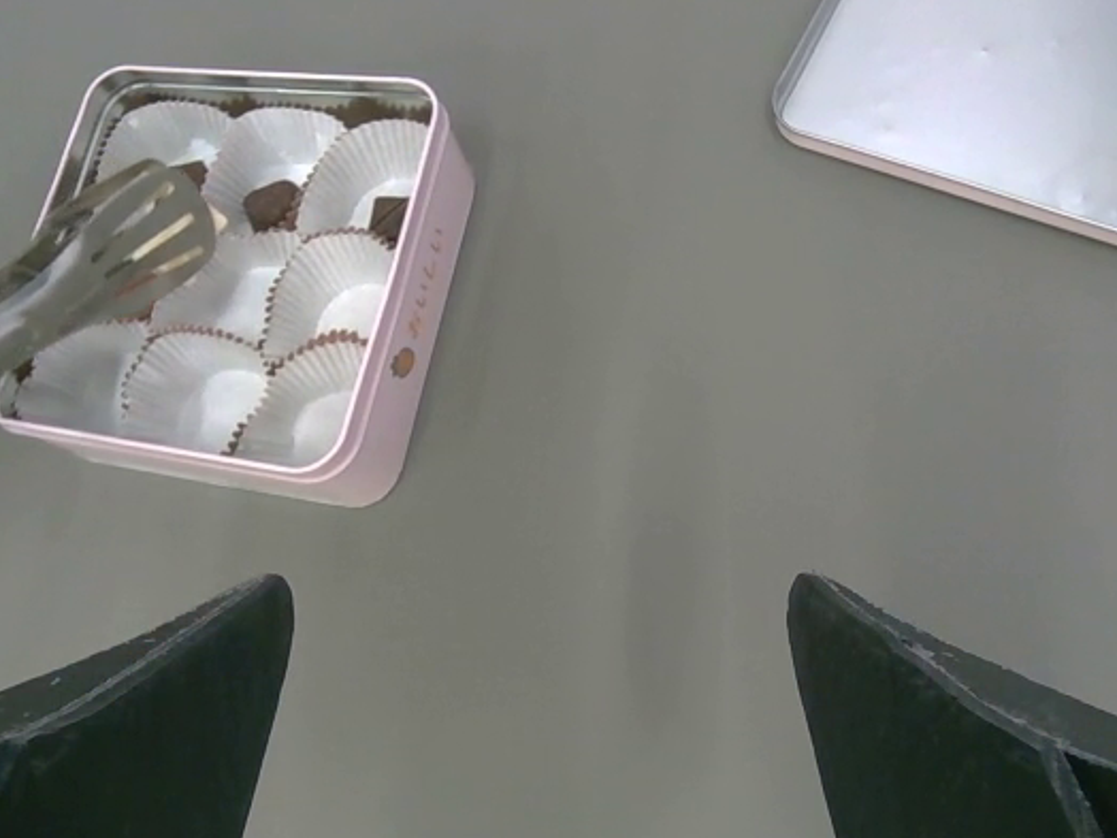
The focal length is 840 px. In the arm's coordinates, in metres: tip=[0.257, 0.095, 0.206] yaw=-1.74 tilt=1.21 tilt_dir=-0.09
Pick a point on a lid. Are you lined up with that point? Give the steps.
Lid: at (1062, 92)
Where the gripper would land, going straight down: (640, 682)
Offset right in the picture ≈ 0.192 m
Offset up in the picture ≈ 0.244 m
Picture right, in the arm's axes = (cos(yaw), sin(yaw)) = (cos(-1.74), sin(-1.74)) = (-0.168, -0.986)
Picture up, in the arm's axes = (-sin(yaw), cos(yaw)) = (0.986, -0.168)
Move = offset right × picture right + offset up × picture up = 0.192 × (-0.168, -0.986) + 0.244 × (0.986, -0.168) = (0.208, -0.230) m
Target = tip + move = (0.257, 0.095) + (0.208, -0.230) = (0.465, -0.135) m
Length of the move = √(0.208² + (-0.230)²) = 0.310 m
Lined up (within 0.02 m)? 0.310 ≥ 0.02, so no
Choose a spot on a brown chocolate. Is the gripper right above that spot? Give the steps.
Brown chocolate: at (271, 203)
Where the gripper would land, going straight down: (640, 682)
Offset right in the picture ≈ -0.167 m
Offset up in the picture ≈ 0.225 m
Picture right, in the arm's axes = (cos(yaw), sin(yaw)) = (cos(-1.74), sin(-1.74)) = (-0.168, -0.986)
Picture up, in the arm's axes = (-sin(yaw), cos(yaw)) = (0.986, -0.168)
Move = offset right × picture right + offset up × picture up = -0.167 × (-0.168, -0.986) + 0.225 × (0.986, -0.168) = (0.250, 0.127) m
Target = tip + move = (0.257, 0.095) + (0.250, 0.127) = (0.507, 0.222) m
Length of the move = √(0.250² + 0.127²) = 0.280 m
Lined up (within 0.02 m)? 0.280 ≥ 0.02, so no
